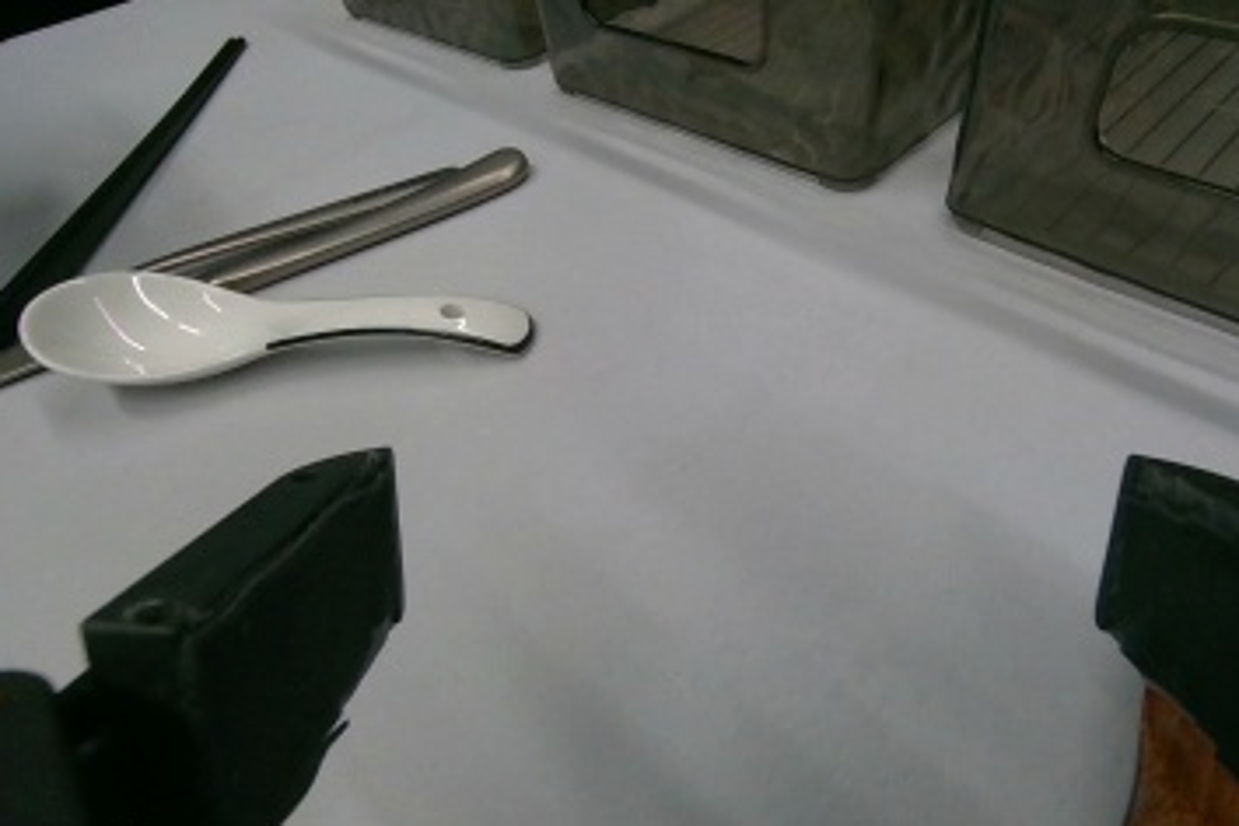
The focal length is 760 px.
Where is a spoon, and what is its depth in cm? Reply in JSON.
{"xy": [124, 327], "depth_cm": 20.6}
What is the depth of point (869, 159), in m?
0.228
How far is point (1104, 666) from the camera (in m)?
0.130
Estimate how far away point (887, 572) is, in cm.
14.7
